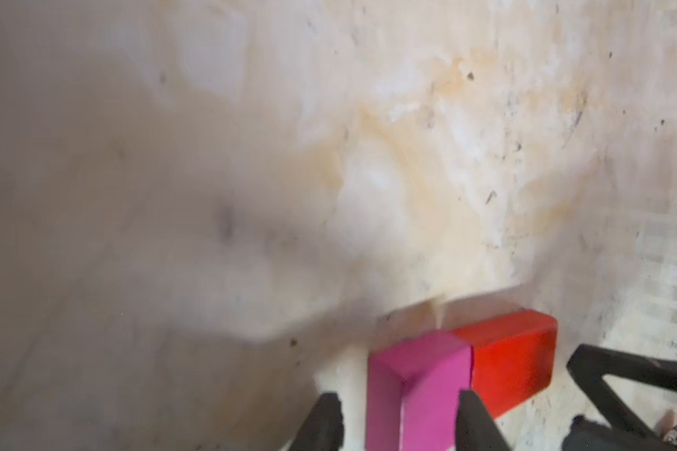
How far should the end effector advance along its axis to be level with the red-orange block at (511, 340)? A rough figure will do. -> Around 4 centimetres.
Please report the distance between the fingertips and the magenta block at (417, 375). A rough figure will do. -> Around 1 centimetre.
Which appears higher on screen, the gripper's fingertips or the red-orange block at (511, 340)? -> In the picture, the red-orange block at (511, 340) appears higher than the gripper's fingertips.
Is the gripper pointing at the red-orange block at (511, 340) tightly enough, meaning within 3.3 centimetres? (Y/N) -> N.
